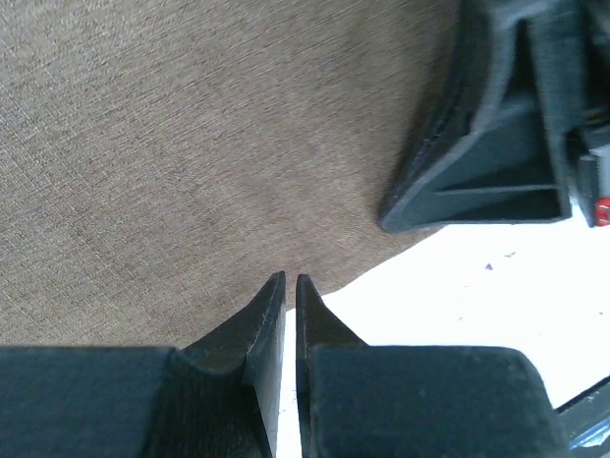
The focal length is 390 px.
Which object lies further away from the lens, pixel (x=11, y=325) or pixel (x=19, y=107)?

pixel (x=11, y=325)

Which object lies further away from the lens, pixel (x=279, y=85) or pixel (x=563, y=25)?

pixel (x=279, y=85)

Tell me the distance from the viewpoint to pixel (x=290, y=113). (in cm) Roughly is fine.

17 cm

